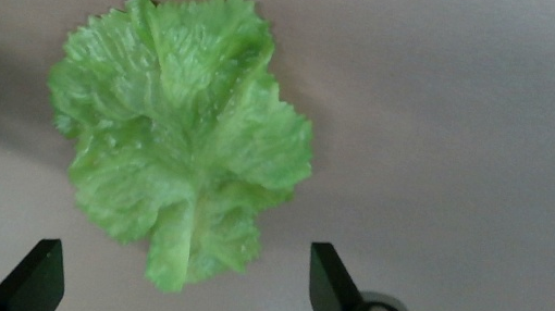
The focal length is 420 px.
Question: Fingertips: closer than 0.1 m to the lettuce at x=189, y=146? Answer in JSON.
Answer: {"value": true}

